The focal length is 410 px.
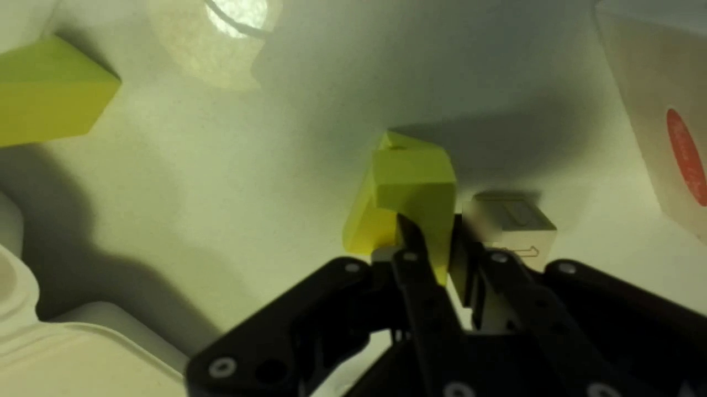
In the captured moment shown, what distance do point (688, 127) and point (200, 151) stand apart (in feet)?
0.63

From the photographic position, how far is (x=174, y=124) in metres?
0.17

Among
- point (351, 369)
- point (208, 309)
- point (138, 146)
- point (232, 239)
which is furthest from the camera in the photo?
point (351, 369)

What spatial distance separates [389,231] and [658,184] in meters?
0.14

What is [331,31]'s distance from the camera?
0.15m

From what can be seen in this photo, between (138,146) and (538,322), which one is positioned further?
(138,146)

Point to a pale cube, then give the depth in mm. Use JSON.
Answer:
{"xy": [527, 242], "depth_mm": 184}

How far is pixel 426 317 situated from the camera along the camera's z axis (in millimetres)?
92

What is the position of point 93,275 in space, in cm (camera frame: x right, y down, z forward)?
(-13.2, 3.8, 20.4)

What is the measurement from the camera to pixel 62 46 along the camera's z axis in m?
0.14

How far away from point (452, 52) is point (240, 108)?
0.09 meters

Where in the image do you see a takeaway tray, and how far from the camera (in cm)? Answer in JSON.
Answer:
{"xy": [93, 364], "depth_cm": 23.1}

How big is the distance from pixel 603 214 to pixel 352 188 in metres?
0.14

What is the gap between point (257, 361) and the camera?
8.4 cm

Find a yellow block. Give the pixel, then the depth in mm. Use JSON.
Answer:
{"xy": [414, 184], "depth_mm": 148}

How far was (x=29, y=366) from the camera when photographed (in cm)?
22.8

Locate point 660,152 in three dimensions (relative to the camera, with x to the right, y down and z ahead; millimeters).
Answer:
(137, -21, 182)

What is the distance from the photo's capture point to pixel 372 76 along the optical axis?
0.17m

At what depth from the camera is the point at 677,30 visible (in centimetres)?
12.4

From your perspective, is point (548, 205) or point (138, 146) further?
point (548, 205)
